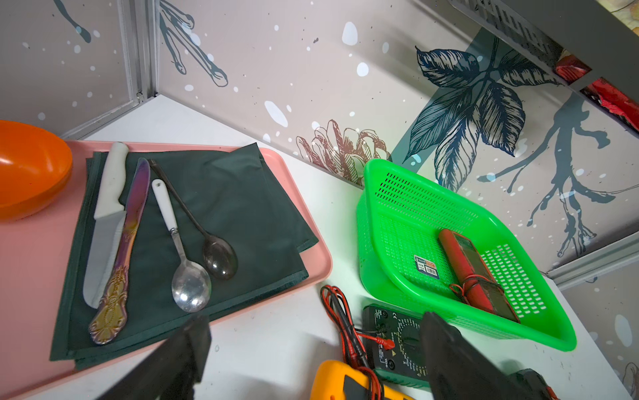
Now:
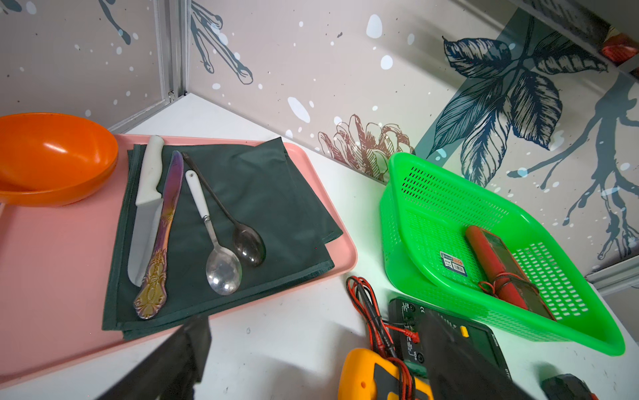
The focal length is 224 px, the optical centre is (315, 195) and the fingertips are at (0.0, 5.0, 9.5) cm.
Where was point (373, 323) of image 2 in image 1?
[346, 332]
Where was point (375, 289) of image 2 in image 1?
[349, 297]
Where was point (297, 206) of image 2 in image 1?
[272, 214]
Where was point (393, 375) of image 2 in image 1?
[363, 386]
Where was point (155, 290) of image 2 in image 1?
[114, 312]
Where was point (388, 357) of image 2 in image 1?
[359, 367]
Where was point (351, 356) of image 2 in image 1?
[322, 369]
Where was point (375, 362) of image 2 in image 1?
[345, 374]
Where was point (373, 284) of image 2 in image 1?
[347, 292]
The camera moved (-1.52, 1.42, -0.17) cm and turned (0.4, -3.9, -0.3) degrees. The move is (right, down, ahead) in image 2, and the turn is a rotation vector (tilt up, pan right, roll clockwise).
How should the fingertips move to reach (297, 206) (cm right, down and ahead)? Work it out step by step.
Match in image 1: (272, 214)
Lens distortion: small
Corrected for the turn = (272, 214) rotated by (-0.4, 3.9, 0.3) degrees = (288, 215)
Shift in x = 288 − 297 = -9 px, too small to triangulate
Estimated depth ≈ 36.0 cm
Right of the camera ≈ -2.9 cm
Down from the camera ≈ 1.6 cm
Offset = (right, down, depth) − fingertips = (-2.9, 1.6, 36.0) − (0.0, 5.0, 9.5) = (-2.9, -3.4, 26.5) cm
Would closing now pinch that exact spot? no
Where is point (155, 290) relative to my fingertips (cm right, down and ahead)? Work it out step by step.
Match in image 1: (114, 312)
Lens distortion: small
Corrected for the turn = (114, 312) rotated by (-0.4, 3.9, 0.3) degrees = (139, 306)
Shift in x = 139 − 155 = -16 px
Pixels from centre = 139 − 315 = -176 px
Depth = (focal length × move right − pixels from centre × move ahead) ÷ shift = (224 × (-1.52) − (-176) × (-0.17)) ÷ (-16) = (-340.48 − 29.92) ÷ (-16) = -370.4 ÷ (-16) = 23.1 cm
Right of the camera ≈ -16.5 cm
Down from the camera ≈ 9.2 cm
Offset = (right, down, depth) − fingertips = (-16.5, 9.2, 23.1) − (0.0, 5.0, 9.5) = (-16.5, 4.2, 13.6) cm
Would closing now pinch that exact spot? no
